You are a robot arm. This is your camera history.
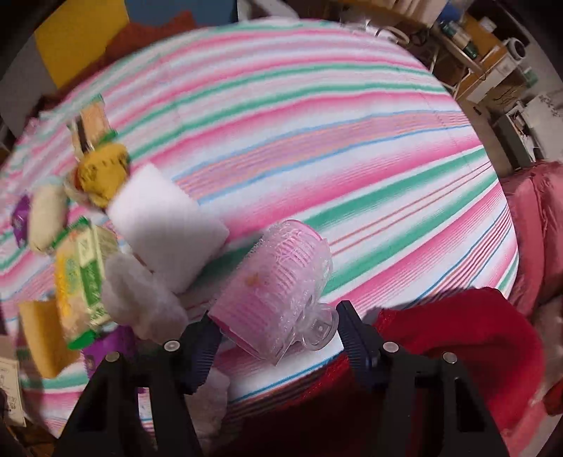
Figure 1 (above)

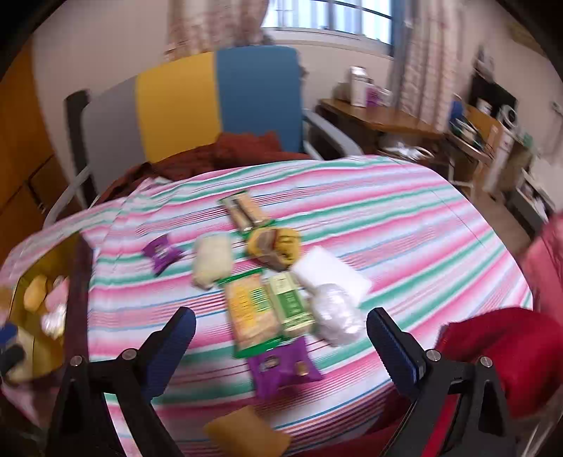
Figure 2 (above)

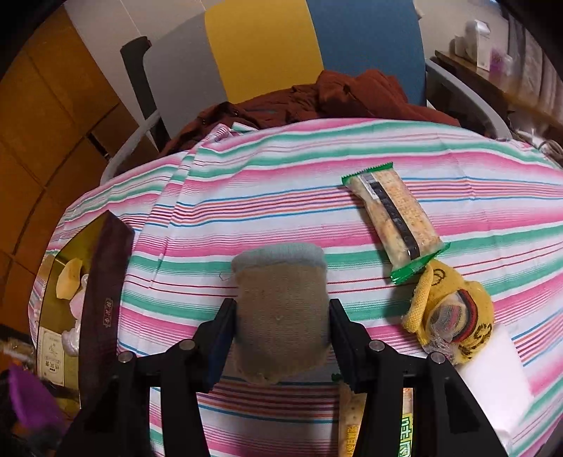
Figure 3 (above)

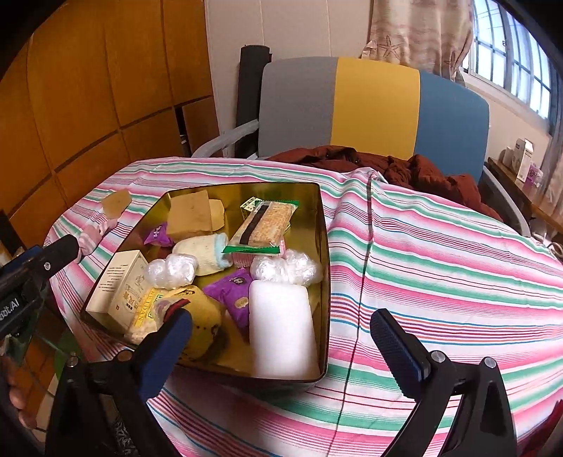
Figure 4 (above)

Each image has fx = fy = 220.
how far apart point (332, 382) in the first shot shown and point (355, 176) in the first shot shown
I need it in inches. ~7.4 inches.
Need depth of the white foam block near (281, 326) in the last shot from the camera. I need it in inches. ~7.2 inches.
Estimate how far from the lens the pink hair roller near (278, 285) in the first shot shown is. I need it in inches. ~3.9 inches.
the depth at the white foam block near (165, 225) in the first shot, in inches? ~5.9 inches.
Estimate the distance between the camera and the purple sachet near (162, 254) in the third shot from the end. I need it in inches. ~11.9 inches.
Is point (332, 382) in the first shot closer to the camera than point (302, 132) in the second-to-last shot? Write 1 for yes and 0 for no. 1
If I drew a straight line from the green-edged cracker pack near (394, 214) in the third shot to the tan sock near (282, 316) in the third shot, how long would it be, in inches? ~5.4 inches.
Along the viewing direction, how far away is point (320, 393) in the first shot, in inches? ~6.1 inches.
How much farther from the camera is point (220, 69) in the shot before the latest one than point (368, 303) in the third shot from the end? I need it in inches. 11.9 inches.
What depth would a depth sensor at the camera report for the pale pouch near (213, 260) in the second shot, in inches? ~11.3 inches.
